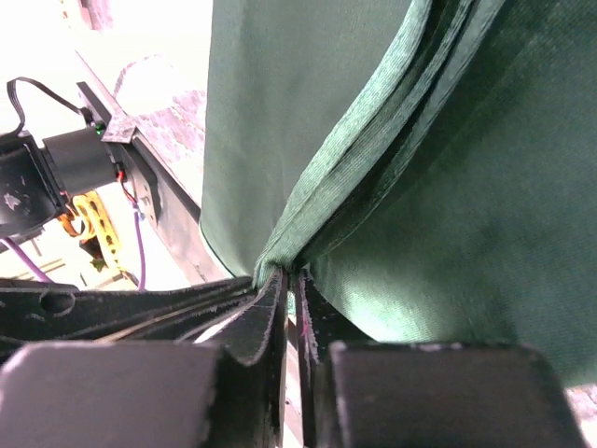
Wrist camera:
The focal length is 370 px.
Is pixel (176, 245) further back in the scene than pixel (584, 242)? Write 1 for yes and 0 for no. 1
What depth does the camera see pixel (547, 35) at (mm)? Pixel (547, 35) has a depth from the camera of 68 millimetres.
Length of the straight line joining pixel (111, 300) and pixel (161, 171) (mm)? A string stretched from pixel (111, 300) to pixel (161, 171) would measure 206 millimetres.
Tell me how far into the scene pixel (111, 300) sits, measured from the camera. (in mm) The depth of pixel (111, 300) is 126 millimetres.
